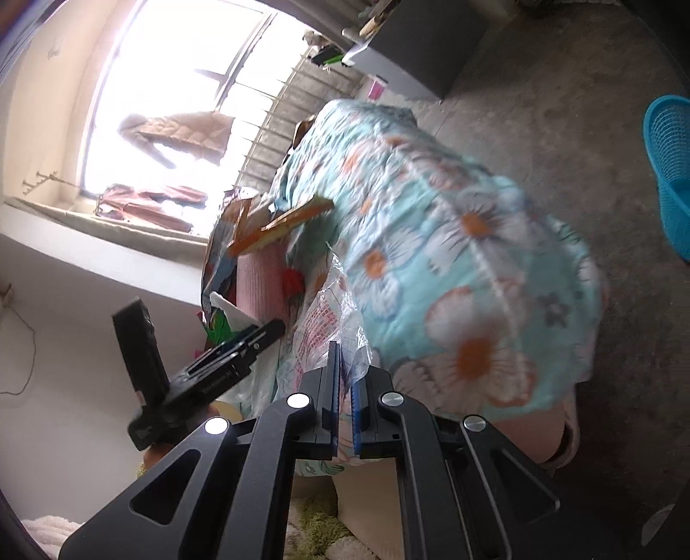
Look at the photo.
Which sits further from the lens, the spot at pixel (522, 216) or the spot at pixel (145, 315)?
The spot at pixel (145, 315).

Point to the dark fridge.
Not in the image.

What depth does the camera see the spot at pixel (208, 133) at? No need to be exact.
About 1539 millimetres.

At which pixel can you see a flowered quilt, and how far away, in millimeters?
(466, 276), 111 millimetres

